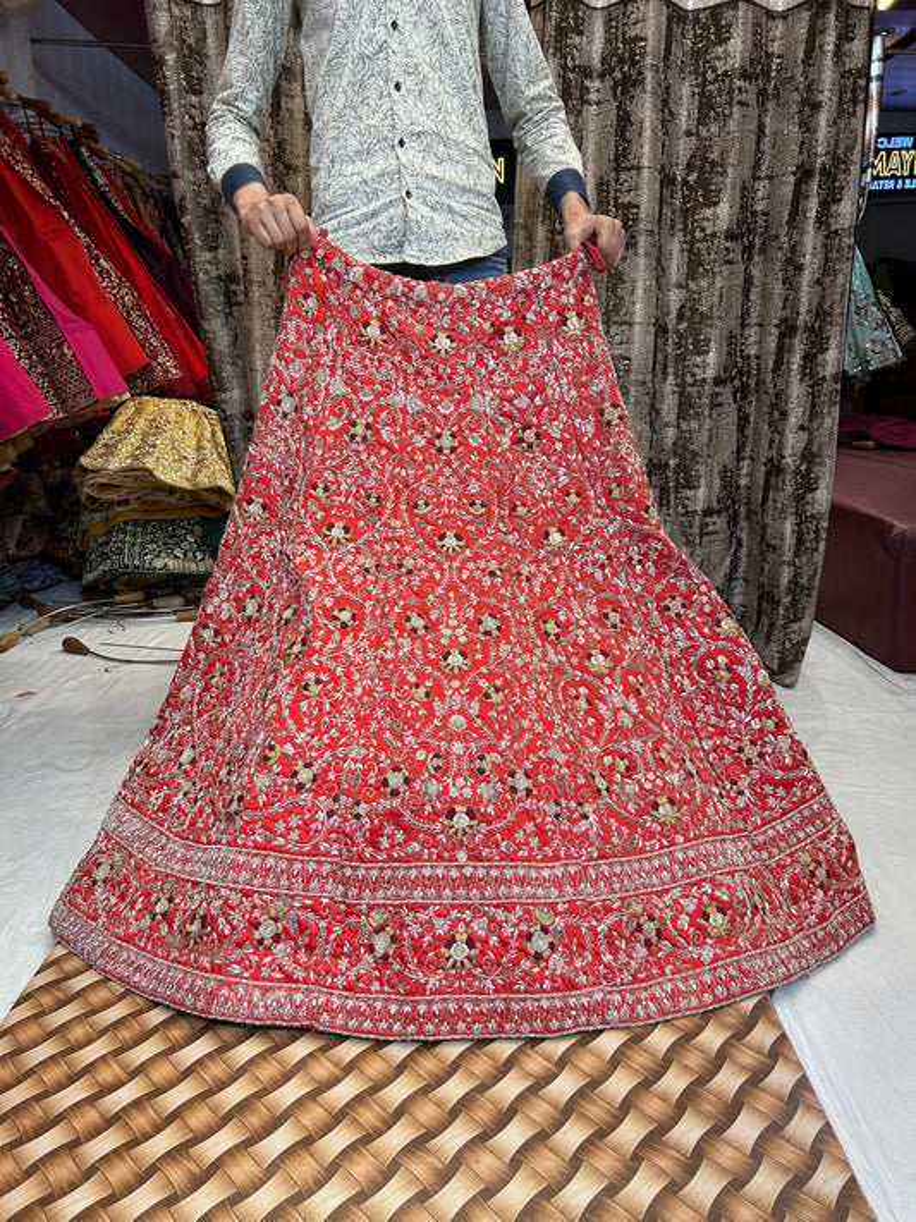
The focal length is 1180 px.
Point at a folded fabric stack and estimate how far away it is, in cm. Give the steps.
Pixel: (153, 495)
Edges: (128, 588), (181, 399)
Size in pixels = sqrt((181 - 128)**2 + (588 - 399)**2) = 196 px
True size ~ 41.0 cm
Depth = focal length * true size / size in pixels = 1180 * 41.0 / 196 = 246.8 cm
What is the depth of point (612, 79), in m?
1.71
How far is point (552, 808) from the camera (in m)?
1.18
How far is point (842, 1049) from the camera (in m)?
1.09
